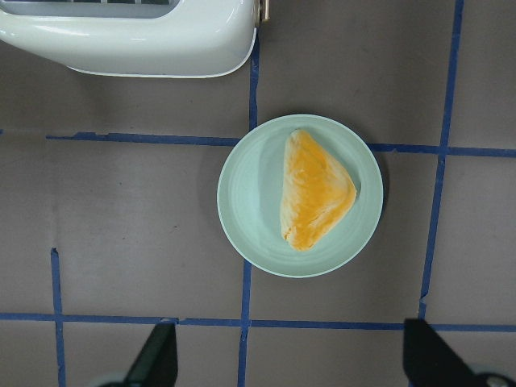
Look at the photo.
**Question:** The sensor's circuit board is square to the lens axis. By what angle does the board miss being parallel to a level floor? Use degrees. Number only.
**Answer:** 10

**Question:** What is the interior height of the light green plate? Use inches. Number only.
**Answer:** 0.7

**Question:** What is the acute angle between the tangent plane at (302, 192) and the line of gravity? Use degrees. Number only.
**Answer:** 76

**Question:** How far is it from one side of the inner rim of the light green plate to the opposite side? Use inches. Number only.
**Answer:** 7.4

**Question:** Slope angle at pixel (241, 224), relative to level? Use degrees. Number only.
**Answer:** 20

